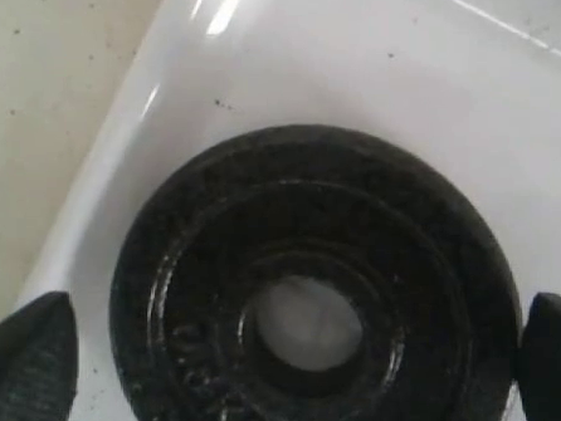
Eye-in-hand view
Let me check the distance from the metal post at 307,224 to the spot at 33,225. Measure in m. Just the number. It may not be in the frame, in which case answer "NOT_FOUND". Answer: NOT_FOUND
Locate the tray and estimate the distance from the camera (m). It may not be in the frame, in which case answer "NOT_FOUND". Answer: 409,59, 0.130 m
